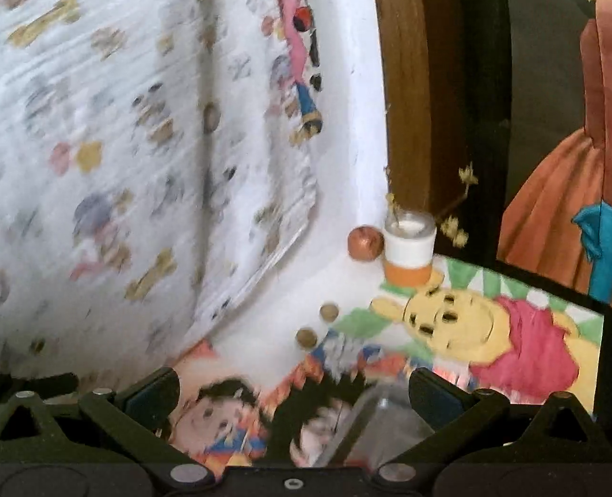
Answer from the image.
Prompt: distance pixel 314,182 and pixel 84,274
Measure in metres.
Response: Approx. 0.341 metres.

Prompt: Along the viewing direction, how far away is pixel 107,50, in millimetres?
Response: Approx. 254 millimetres.

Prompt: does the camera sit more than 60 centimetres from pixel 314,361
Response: No.

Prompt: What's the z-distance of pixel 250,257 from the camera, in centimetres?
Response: Approx. 46.5 centimetres.

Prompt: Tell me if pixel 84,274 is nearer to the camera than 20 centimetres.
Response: No.

